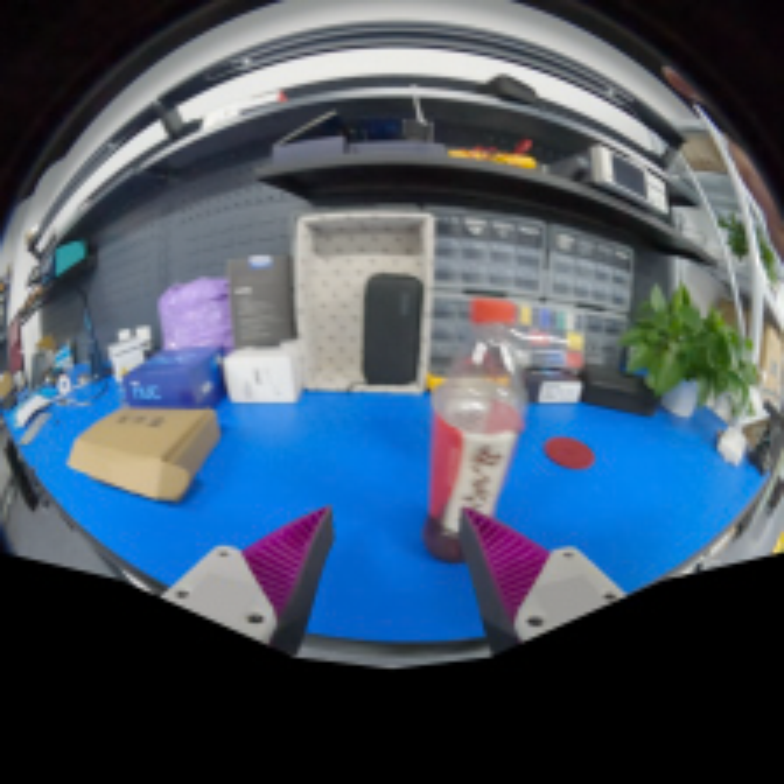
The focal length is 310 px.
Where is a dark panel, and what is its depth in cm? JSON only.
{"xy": [369, 302], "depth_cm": 54.4}
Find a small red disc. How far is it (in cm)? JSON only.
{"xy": [575, 449], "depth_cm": 41.6}
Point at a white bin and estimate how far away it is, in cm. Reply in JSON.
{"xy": [257, 369], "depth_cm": 53.8}
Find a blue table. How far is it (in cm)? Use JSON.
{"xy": [316, 474], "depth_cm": 37.6}
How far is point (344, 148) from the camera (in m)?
0.434
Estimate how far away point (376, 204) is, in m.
0.688
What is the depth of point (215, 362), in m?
0.542
